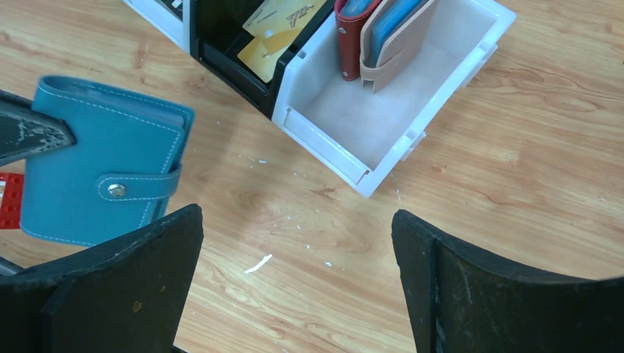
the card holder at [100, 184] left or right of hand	left
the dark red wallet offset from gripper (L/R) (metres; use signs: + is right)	0.036
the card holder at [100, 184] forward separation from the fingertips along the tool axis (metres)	0.036
